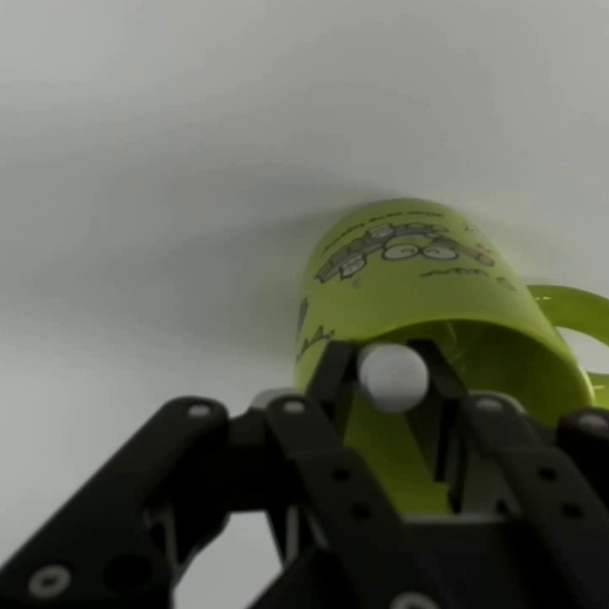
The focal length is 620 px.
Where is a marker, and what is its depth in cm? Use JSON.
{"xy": [394, 377], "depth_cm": 14.5}
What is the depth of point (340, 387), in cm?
13.9
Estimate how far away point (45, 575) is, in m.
0.08
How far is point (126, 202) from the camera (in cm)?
24.9
